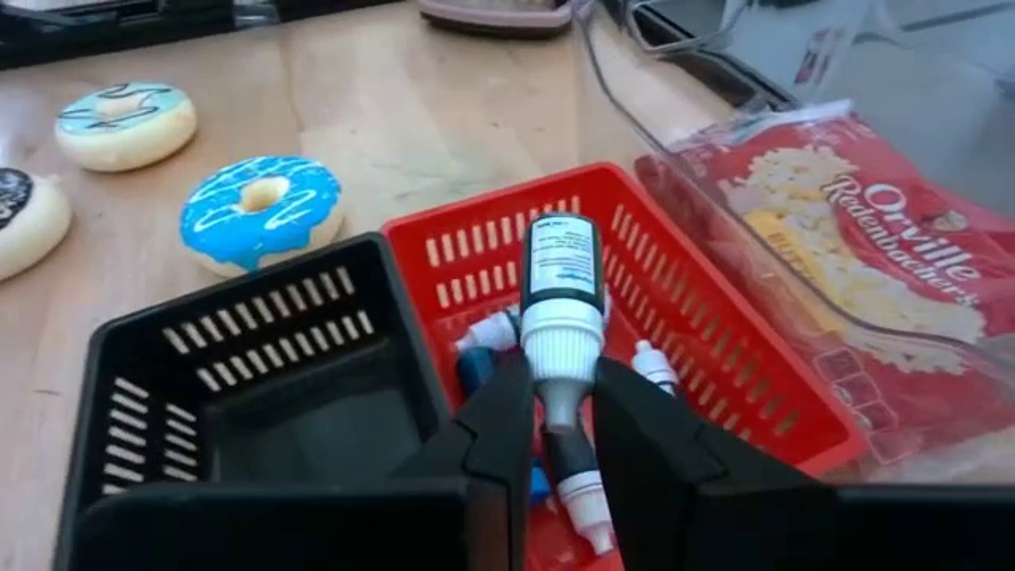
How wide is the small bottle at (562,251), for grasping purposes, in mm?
I'd put it at 18 millimeters.
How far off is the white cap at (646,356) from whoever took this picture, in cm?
Somewhere near 22.0 centimeters.
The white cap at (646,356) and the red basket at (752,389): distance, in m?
My estimate is 0.048 meters.
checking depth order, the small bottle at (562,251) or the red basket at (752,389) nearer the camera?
Closer: the small bottle
